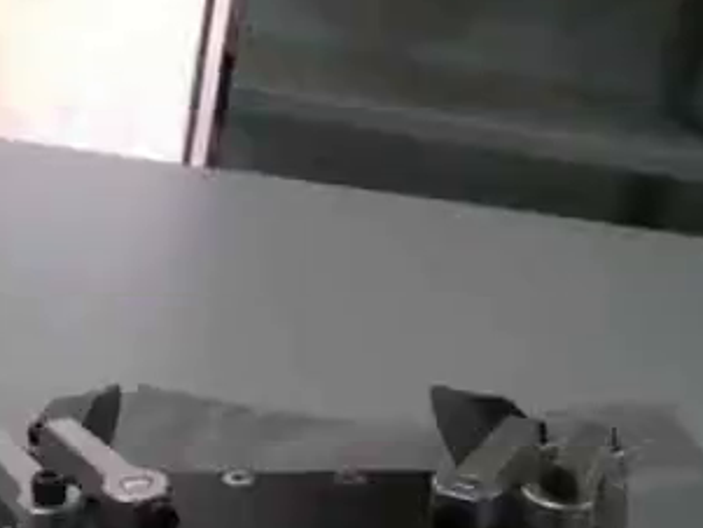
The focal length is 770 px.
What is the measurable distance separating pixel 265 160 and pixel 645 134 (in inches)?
26.89

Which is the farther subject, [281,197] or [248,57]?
[248,57]

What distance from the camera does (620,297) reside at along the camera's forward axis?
55.0cm

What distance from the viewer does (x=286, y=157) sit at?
5.029 feet

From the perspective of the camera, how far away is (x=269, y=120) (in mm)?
1489

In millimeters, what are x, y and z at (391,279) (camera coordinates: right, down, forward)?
(23, 9, 490)

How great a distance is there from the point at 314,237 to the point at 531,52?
1.184m

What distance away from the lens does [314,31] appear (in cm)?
146.1

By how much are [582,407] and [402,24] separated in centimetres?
120.6

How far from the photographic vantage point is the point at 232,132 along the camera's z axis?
1.487m

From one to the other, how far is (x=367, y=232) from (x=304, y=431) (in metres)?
0.246

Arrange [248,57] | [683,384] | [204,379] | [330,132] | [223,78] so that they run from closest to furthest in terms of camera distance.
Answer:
1. [204,379]
2. [683,384]
3. [223,78]
4. [248,57]
5. [330,132]

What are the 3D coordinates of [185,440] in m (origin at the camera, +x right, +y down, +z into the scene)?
(-0.065, 0.068, 0.296)

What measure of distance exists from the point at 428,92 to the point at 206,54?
1.439 feet

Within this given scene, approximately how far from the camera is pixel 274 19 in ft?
4.714

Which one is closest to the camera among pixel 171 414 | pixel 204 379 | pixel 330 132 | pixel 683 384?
pixel 171 414

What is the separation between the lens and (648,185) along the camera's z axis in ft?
5.473

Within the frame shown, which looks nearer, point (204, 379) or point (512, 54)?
point (204, 379)

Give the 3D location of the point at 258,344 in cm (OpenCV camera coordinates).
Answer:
(-4.8, 4.0, 38.6)

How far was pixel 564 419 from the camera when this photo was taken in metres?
0.391

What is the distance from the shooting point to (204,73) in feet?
4.713

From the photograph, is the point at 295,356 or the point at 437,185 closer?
the point at 295,356

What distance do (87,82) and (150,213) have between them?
4.144ft
